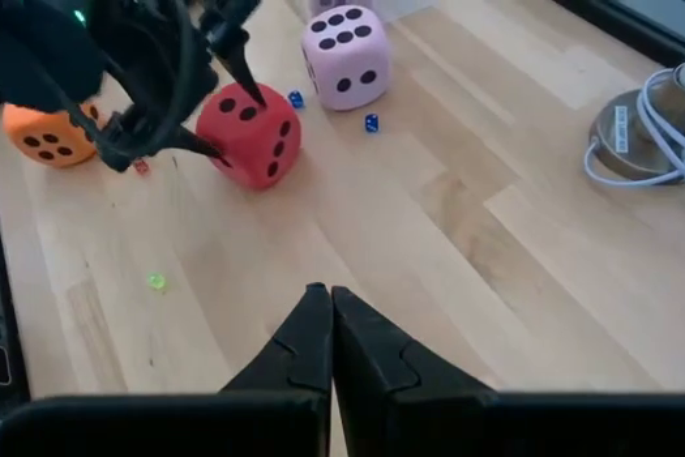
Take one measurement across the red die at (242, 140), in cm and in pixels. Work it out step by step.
True size ≈ 9.5 cm
Endpoints: (217, 166), (284, 99)
Apparent size = √((284 − 217)² + (166 − 99)²) = 95 px
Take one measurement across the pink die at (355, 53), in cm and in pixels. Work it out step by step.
True size ≈ 8.5 cm
Endpoints: (307, 70), (388, 43)
Apparent size = √((388 − 307)² + (70 − 43)²) = 85 px
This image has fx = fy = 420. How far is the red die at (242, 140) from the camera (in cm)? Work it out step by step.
Depth = focal length × true size / apparent size = 420 × 9.5 / 95 = 42.0 cm
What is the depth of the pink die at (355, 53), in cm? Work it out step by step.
Depth = focal length × true size / apparent size = 420 × 8.5 / 85 = 42.0 cm
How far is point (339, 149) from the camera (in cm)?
46.2
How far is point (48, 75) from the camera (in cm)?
24.6
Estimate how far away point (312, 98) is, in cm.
50.4
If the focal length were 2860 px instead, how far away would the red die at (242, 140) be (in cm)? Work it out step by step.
Depth = focal length × true size / apparent size = 2860 × 9.5 / 95 = 286.0 cm
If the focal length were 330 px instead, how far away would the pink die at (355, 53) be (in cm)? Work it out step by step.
Depth = focal length × true size / apparent size = 330 × 8.5 / 85 = 33.0 cm
